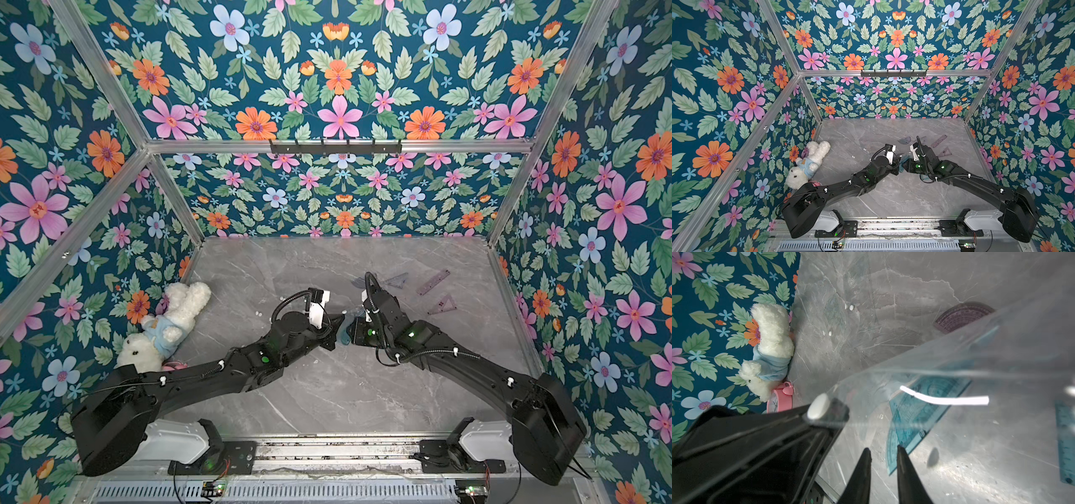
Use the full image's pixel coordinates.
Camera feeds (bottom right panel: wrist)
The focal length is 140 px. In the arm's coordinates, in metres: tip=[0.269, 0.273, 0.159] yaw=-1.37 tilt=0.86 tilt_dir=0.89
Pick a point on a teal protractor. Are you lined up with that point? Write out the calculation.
Teal protractor: at (911, 418)
Spot straight below the gripper: (938, 424)
Gap right in the picture ~ -0.040 m
Gap up in the picture ~ 0.007 m
Picture right, in the arm's axes = (cos(yaw), sin(yaw)) = (cos(-1.37), sin(-1.37)) = (0.199, -0.980)
Picture up, in the arm's axes = (-sin(yaw), cos(yaw)) = (0.980, 0.199)
Move = gap right * picture right + gap up * picture up = -0.040 * (0.199, -0.980) + 0.007 * (0.980, 0.199) = (-0.001, 0.041) m
New position = tip + move = (0.269, 0.273) + (-0.001, 0.041) = (0.268, 0.314) m
Length of the move = sqrt((-0.001)**2 + 0.041**2) = 0.041 m
Lined up (within 0.02 m)? 0.041 >= 0.02, so no
